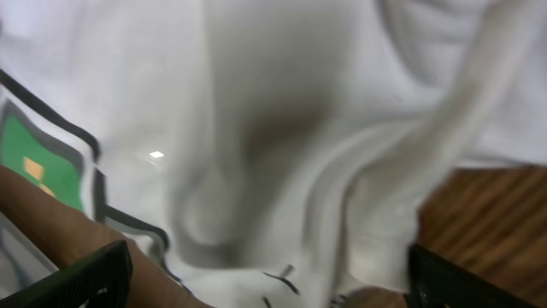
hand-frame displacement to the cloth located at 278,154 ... 0.002 metres to the right; 0.036 metres up; 0.004 metres forward
